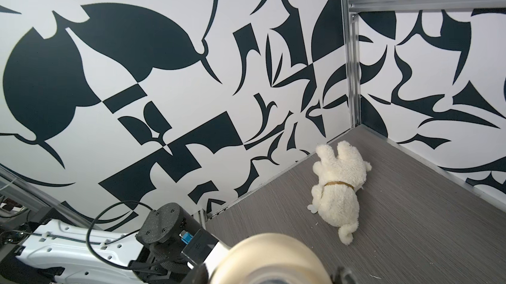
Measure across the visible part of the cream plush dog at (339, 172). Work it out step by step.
Physical size ≈ 23.4 cm
Opposite edges: (328, 223), (347, 142)
Size in the image = sqrt((347 - 328)^2 + (223 - 142)^2) = 83 px
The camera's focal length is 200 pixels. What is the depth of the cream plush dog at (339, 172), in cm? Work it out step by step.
Depth = focal length * physical size / size in the image = 200 * 23.4 / 83 = 56.4 cm
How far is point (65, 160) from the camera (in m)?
0.533
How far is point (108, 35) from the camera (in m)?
0.446
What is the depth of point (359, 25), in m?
0.636
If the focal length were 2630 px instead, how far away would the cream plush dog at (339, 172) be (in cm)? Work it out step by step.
Depth = focal length * physical size / size in the image = 2630 * 23.4 / 83 = 741.5 cm
